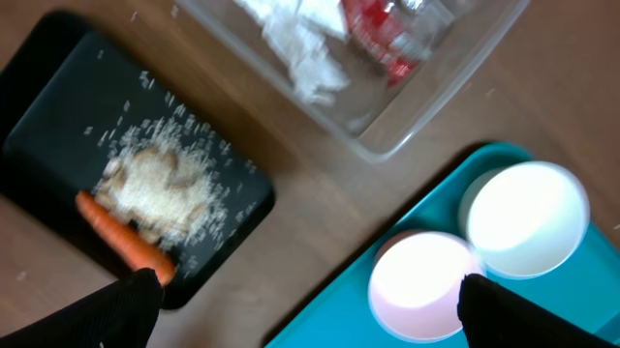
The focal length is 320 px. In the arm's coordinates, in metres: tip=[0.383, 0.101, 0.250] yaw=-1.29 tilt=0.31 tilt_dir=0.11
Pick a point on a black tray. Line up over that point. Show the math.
Black tray: at (70, 77)
Spot straight below the gripper: (298, 171)
Gap right in the picture ≈ -0.232 m
Gap up in the picture ≈ 0.096 m
Picture right, in the arm's axes = (cos(yaw), sin(yaw)) = (cos(-1.29), sin(-1.29)) = (0.277, -0.961)
Picture up, in the arm's axes = (-sin(yaw), cos(yaw)) = (0.961, 0.277)
Move = gap right × picture right + gap up × picture up = -0.232 × (0.277, -0.961) + 0.096 × (0.961, 0.277) = (0.028, 0.250) m
Target = tip + move = (0.383, 0.101) + (0.028, 0.250) = (0.411, 0.351) m
Length of the move = √(0.028² + 0.250²) = 0.252 m
Lined up to begin with (within 0.02 m)? 0.252 ≥ 0.02, so no
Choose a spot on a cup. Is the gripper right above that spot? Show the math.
Cup: at (524, 209)
Spot straight below the gripper: (298, 171)
Gap right in the picture ≈ 0.246 m
Gap up in the picture ≈ -0.036 m
Picture right, in the arm's axes = (cos(yaw), sin(yaw)) = (cos(-1.29), sin(-1.29)) = (0.277, -0.961)
Picture up, in the arm's axes = (-sin(yaw), cos(yaw)) = (0.961, 0.277)
Move = gap right × picture right + gap up × picture up = 0.246 × (0.277, -0.961) + (-0.036) × (0.961, 0.277) = (0.034, -0.246) m
Target = tip + move = (0.383, 0.101) + (0.034, -0.246) = (0.417, -0.145) m
Length of the move = √(0.034² + (-0.246)²) = 0.248 m
Lined up (within 0.02 m)? 0.248 ≥ 0.02, so no
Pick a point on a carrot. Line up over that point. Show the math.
Carrot: at (139, 252)
Spot straight below the gripper: (298, 171)
Gap right in the picture ≈ -0.167 m
Gap up in the picture ≈ -0.083 m
Picture right, in the arm's axes = (cos(yaw), sin(yaw)) = (cos(-1.29), sin(-1.29)) = (0.277, -0.961)
Picture up, in the arm's axes = (-sin(yaw), cos(yaw)) = (0.961, 0.277)
Move = gap right × picture right + gap up × picture up = -0.167 × (0.277, -0.961) + (-0.083) × (0.961, 0.277) = (-0.126, 0.137) m
Target = tip + move = (0.383, 0.101) + (-0.126, 0.137) = (0.257, 0.238) m
Length of the move = √((-0.126)² + 0.137²) = 0.186 m
Lined up to begin with (within 0.02 m)? 0.186 ≥ 0.02, so no
